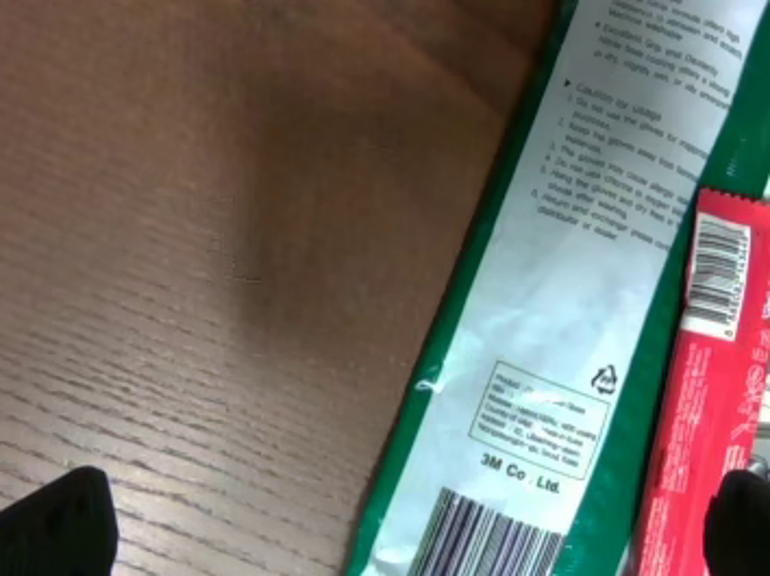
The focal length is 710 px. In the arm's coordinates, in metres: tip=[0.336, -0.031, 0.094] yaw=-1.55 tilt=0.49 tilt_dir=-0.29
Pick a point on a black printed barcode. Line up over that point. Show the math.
Black printed barcode: pixel (483, 559)
Going straight down, the gripper lands at: (342, 381)
Gap right in the picture ≈ 0.038 m
Gap up in the picture ≈ -0.047 m
Picture right, in the arm's axes = (cos(yaw), sin(yaw)) = (cos(-1.55), sin(-1.55)) = (0.021, -1.000)
Picture up, in the arm's axes = (-sin(yaw), cos(yaw)) = (1.000, 0.021)
Move = gap right × picture right + gap up × picture up = 0.038 × (0.021, -1.000) + (-0.047) × (1.000, 0.021) = (-0.046, -0.039) m
Target = tip + move = (0.336, -0.031) + (-0.046, -0.039) = (0.290, -0.070) m
Length of the move = √((-0.046)² + (-0.039)²) = 0.060 m
Lined up to begin with (within 0.02 m)? 0.060 ≥ 0.02, so no
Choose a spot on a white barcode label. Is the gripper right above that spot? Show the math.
White barcode label: pixel (721, 238)
Going straight down, the gripper lands at: (342, 381)
Gap right in the picture ≈ 0.102 m
Gap up in the picture ≈ 0.042 m
Picture right, in the arm's axes = (cos(yaw), sin(yaw)) = (cos(-1.55), sin(-1.55)) = (0.021, -1.000)
Picture up, in the arm's axes = (-sin(yaw), cos(yaw)) = (1.000, 0.021)
Move = gap right × picture right + gap up × picture up = 0.102 × (0.021, -1.000) + 0.042 × (1.000, 0.021) = (0.044, -0.101) m
Target = tip + move = (0.336, -0.031) + (0.044, -0.101) = (0.380, -0.132) m
Length of the move = √(0.044² + (-0.101)²) = 0.110 m
Lined up (within 0.02 m)? 0.110 ≥ 0.02, so no
